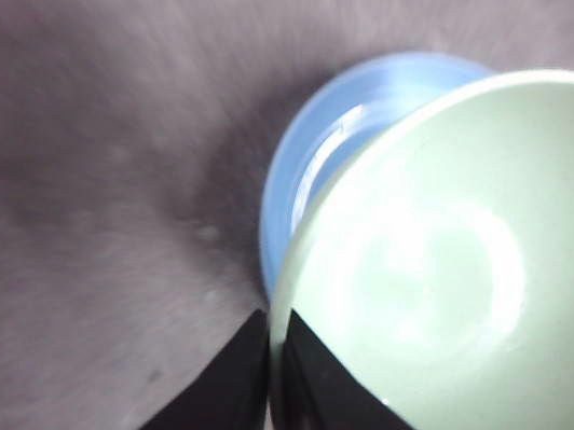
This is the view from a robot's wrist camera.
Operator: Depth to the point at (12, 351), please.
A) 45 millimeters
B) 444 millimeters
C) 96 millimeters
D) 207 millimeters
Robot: D) 207 millimeters
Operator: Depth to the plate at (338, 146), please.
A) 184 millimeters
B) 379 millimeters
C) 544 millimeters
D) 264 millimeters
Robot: D) 264 millimeters
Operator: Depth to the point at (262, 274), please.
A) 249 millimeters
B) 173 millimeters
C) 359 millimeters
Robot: A) 249 millimeters
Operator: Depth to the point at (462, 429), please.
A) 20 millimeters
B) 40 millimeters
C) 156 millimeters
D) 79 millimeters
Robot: C) 156 millimeters
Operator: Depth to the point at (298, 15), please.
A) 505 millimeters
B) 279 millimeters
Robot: B) 279 millimeters
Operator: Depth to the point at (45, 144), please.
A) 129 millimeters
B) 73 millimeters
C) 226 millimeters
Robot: C) 226 millimeters
